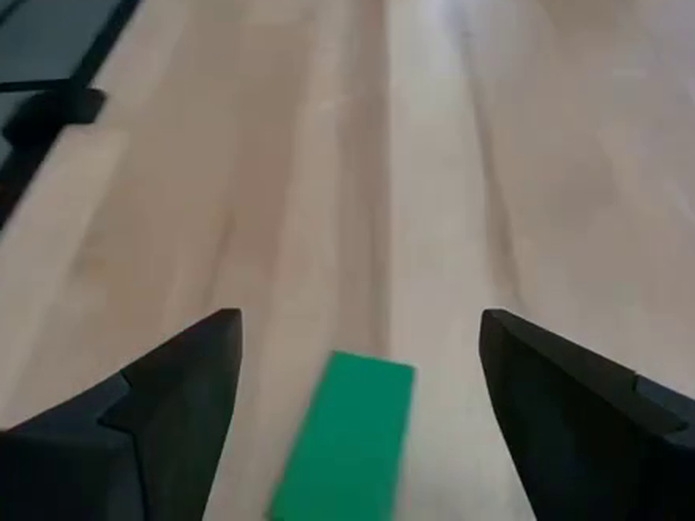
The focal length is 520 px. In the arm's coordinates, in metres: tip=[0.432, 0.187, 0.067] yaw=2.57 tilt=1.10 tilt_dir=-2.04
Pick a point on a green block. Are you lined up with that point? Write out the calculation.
Green block: pixel (338, 480)
Going straight down, the gripper lands at: (388, 430)
Gap right in the image ≈ -0.014 m
Gap up in the image ≈ -0.015 m
Image right, in the arm's axes = (cos(yaw), sin(yaw)) = (cos(2.57), sin(2.57)) = (-0.841, 0.541)
Image up, in the arm's axes = (-sin(yaw), cos(yaw)) = (-0.541, -0.841)
Move = gap right · image right + gap up · image up = -0.014 · (-0.841, 0.541) + (-0.015) · (-0.541, -0.841) = (0.020, 0.005) m
Goal = tip + move = (0.432, 0.187) + (0.020, 0.005) = (0.452, 0.192) m
Length of the move = √(0.020² + 0.005²) = 0.021 m
Lined up (within 0.02 m)? 0.021 ≥ 0.02, so no
